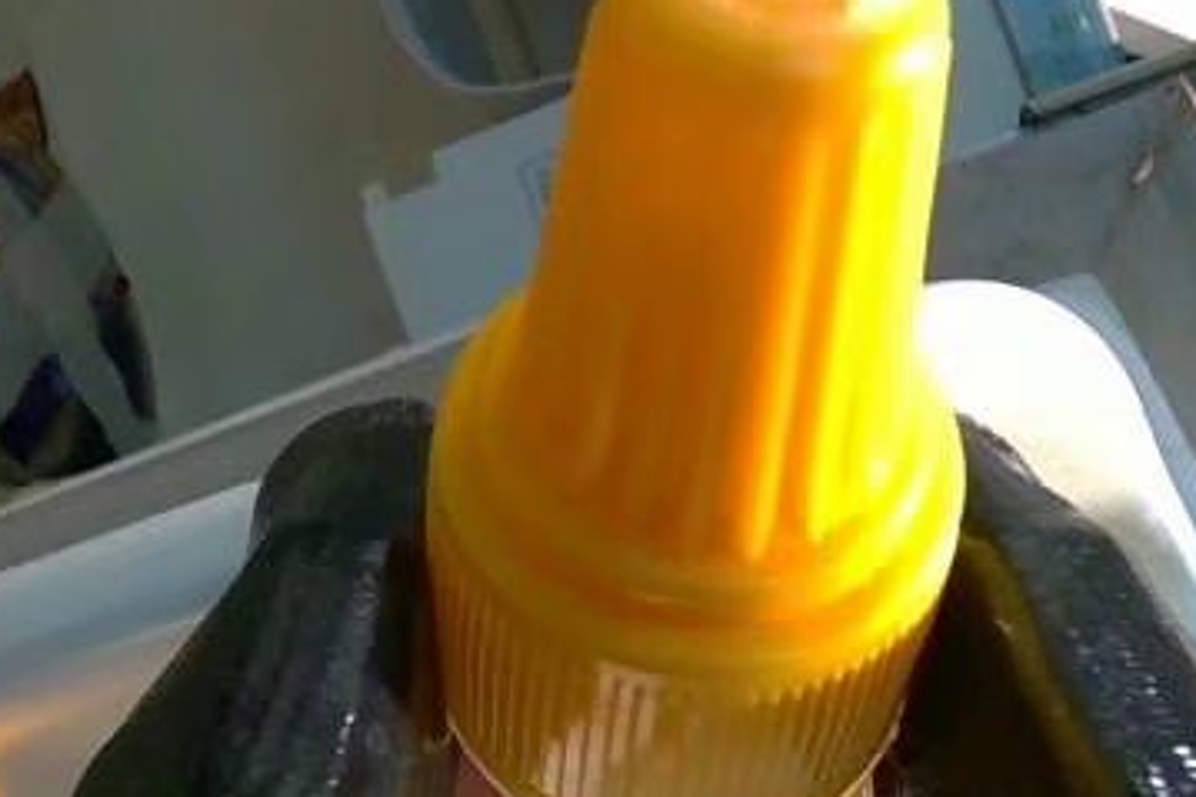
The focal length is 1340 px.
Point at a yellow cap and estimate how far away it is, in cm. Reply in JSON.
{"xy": [697, 465], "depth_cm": 6.3}
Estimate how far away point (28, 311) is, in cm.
44.1
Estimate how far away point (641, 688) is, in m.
0.068
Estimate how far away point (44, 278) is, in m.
0.455
